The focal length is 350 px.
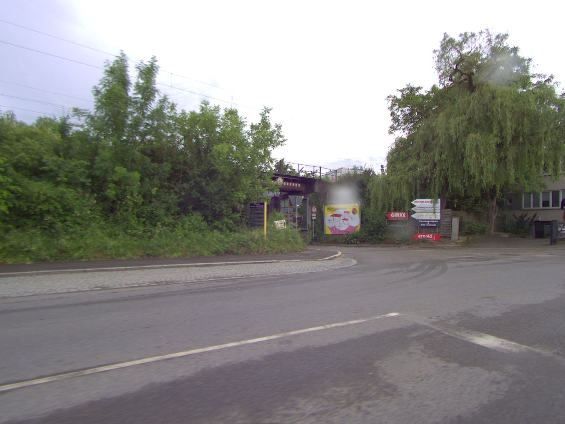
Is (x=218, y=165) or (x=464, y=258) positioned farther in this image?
(x=218, y=165)

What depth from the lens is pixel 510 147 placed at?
24.1 metres

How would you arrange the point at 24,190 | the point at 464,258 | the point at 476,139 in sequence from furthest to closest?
1. the point at 476,139
2. the point at 464,258
3. the point at 24,190

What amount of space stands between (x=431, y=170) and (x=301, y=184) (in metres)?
11.6

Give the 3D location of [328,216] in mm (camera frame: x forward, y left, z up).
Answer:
(30662, -4023, -340)

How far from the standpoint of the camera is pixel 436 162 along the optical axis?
24.9m

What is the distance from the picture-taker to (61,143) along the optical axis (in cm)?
1183

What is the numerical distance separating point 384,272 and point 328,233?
21.1 metres

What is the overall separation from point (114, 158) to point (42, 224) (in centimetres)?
387

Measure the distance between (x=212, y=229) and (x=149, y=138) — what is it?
15.0 ft

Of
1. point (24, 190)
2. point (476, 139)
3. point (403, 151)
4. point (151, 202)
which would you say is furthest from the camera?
point (403, 151)

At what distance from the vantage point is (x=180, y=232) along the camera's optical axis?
1309cm

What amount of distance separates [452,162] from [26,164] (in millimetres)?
23846

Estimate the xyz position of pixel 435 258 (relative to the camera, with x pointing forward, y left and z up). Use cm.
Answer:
(1236, -532, -155)

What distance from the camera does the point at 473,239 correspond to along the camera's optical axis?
81.8 ft

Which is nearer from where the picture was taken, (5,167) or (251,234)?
(5,167)

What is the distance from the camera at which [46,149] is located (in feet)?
39.0

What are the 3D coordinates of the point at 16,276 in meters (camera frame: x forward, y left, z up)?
(7.48, 5.92, -1.37)

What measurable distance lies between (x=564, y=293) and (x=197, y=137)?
45.8ft

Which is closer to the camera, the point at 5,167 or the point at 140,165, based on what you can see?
the point at 5,167

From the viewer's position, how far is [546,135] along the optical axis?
22.6m

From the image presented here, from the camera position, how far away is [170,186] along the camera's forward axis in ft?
51.3

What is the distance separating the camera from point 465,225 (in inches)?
1288
